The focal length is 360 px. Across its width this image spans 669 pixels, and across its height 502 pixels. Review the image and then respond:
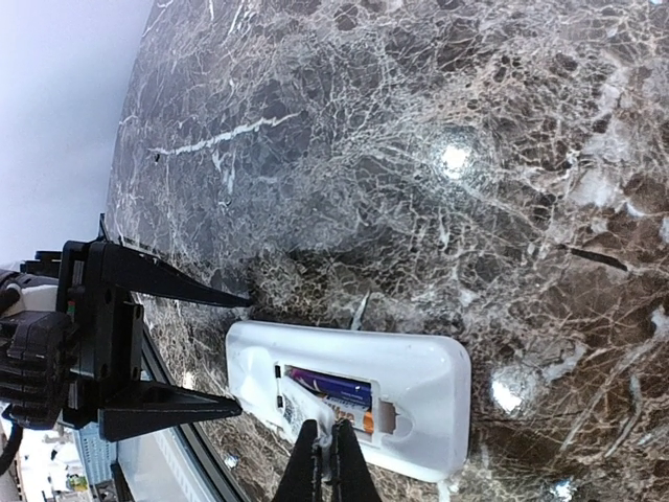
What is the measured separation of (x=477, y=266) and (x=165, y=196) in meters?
0.289

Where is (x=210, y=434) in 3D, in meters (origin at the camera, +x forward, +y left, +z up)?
(0.244, 0.089, -0.142)

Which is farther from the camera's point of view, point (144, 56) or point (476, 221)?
point (144, 56)

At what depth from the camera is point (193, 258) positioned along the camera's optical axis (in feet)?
0.839

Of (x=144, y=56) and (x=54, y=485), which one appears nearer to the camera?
(x=144, y=56)

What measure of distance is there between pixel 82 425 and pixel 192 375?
0.387 feet

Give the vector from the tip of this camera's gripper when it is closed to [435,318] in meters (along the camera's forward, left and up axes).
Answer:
(0.022, -0.037, 0.029)

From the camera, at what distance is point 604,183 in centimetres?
7.6

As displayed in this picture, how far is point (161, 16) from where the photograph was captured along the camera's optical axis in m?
0.414

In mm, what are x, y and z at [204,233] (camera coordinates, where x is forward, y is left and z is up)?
(244, 85, 13)

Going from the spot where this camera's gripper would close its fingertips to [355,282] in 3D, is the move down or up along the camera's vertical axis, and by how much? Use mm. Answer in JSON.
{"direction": "up", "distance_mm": 40}

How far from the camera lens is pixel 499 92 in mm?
98

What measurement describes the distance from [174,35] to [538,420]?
0.471m

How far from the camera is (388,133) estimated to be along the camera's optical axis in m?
0.131

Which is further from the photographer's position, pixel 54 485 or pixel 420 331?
pixel 54 485

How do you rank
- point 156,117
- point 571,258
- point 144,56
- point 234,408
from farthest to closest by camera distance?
point 144,56 → point 156,117 → point 234,408 → point 571,258

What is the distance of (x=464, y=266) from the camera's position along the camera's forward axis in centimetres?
10.9

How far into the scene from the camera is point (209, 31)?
264 millimetres

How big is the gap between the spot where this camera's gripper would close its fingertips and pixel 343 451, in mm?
21

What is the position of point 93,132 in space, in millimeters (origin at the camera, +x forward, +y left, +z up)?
(549, 433, 224)

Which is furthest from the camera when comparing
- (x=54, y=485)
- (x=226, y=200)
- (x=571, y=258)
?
(x=54, y=485)

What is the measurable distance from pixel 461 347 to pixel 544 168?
2.34 inches

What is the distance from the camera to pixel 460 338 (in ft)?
0.356

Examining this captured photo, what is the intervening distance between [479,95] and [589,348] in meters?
0.085

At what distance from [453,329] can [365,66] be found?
111 millimetres

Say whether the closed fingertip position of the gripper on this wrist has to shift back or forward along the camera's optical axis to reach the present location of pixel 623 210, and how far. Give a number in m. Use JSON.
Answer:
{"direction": "back", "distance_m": 0.021}

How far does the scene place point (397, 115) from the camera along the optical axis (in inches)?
5.00
